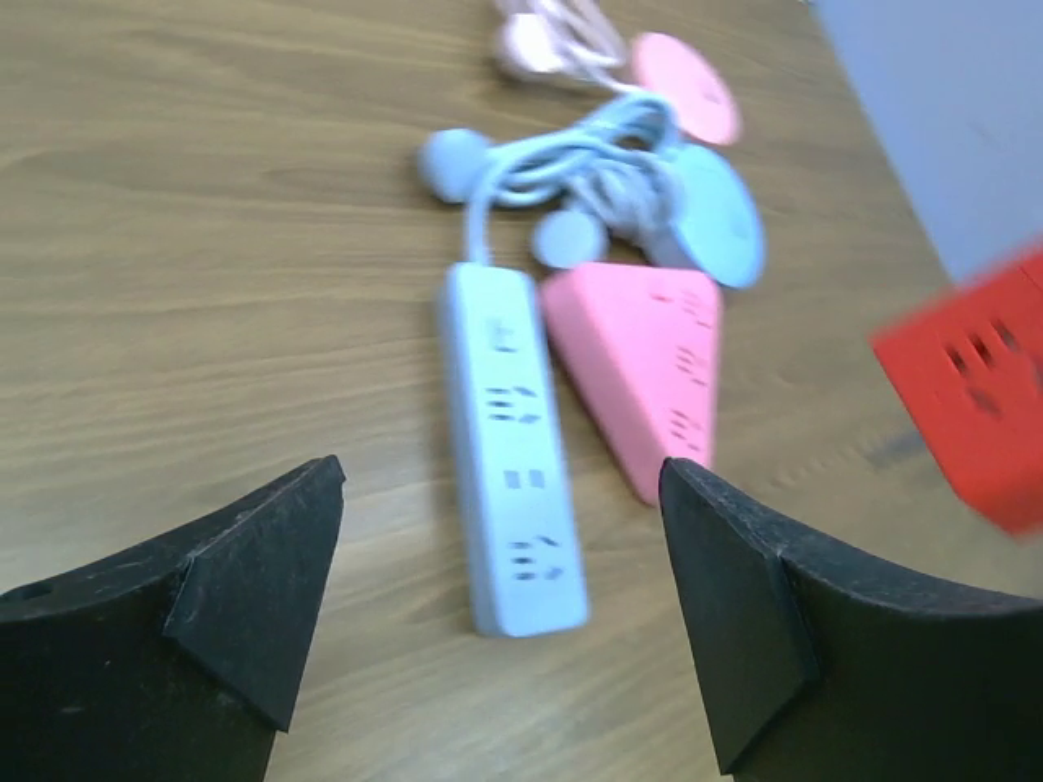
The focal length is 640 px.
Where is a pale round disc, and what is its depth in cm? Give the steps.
Pixel: (672, 69)
Endpoints: (637, 37), (737, 137)
Apparent size = sqrt((737 - 637)^2 + (137 - 37)^2) = 141 px
Real size: about 10.7 cm
Depth = focal length * real size / apparent size = 640 * 10.7 / 141 = 48.6 cm
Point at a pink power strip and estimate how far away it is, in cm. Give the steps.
Pixel: (636, 329)
Endpoints: (606, 263), (711, 458)
Apparent size = sqrt((711 - 606)^2 + (458 - 263)^2) = 221 px
Real size: about 11.9 cm
Depth = focal length * real size / apparent size = 640 * 11.9 / 221 = 34.5 cm
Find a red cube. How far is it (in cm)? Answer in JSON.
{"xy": [962, 362], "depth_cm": 17.8}
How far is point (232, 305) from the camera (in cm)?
27.1
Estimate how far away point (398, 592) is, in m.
0.264
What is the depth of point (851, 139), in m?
0.680
